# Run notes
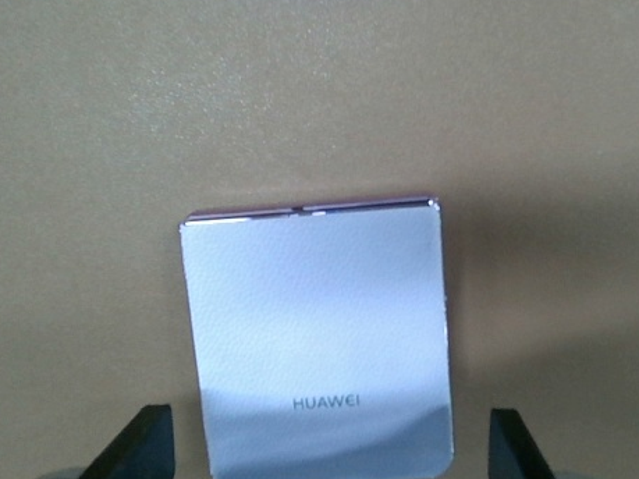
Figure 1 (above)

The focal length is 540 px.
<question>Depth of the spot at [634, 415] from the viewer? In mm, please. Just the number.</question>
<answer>166</answer>
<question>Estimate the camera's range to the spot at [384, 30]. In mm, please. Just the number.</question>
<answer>158</answer>
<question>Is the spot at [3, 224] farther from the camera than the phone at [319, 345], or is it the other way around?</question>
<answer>spot at [3, 224]</answer>
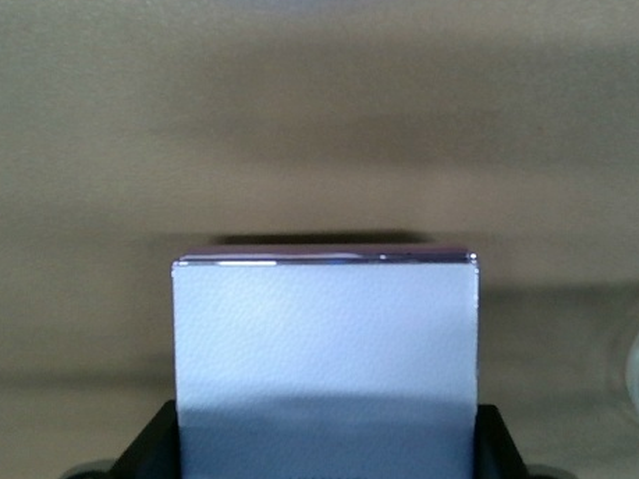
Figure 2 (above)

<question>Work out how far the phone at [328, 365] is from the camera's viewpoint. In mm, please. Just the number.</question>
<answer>131</answer>
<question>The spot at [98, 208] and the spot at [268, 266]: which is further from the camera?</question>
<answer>spot at [98, 208]</answer>
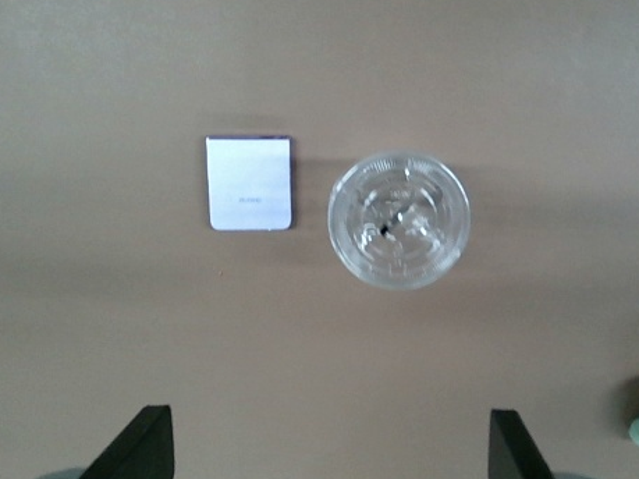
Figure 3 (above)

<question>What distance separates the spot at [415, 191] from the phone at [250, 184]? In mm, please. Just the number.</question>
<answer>193</answer>
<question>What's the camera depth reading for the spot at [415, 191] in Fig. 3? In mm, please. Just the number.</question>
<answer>364</answer>
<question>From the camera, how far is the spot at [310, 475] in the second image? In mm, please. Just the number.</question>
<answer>134</answer>
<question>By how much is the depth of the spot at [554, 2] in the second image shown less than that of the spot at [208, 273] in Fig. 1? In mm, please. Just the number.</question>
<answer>30</answer>
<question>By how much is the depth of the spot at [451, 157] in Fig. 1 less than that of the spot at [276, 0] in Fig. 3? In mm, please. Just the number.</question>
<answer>311</answer>
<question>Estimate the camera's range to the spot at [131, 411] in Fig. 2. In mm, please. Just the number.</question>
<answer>174</answer>
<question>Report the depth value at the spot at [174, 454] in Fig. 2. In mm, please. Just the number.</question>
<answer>142</answer>
